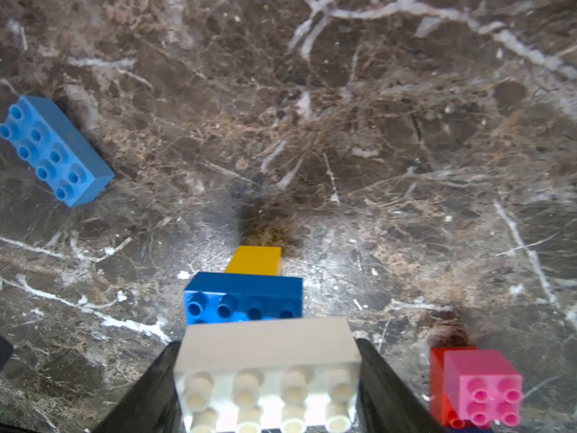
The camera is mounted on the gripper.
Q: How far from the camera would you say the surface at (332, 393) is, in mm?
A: 85 mm
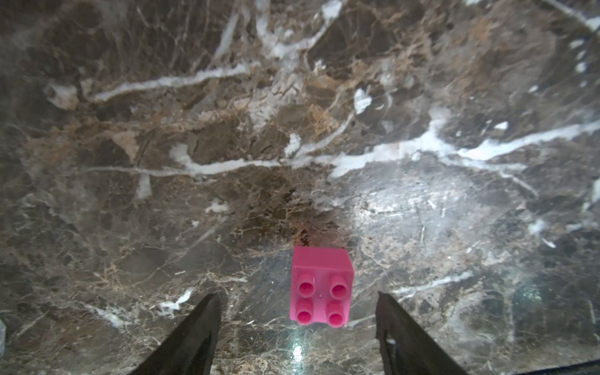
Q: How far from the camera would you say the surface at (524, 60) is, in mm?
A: 97 mm
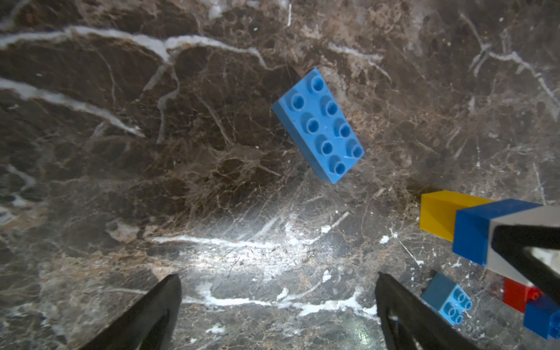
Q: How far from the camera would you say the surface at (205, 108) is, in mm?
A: 121 mm
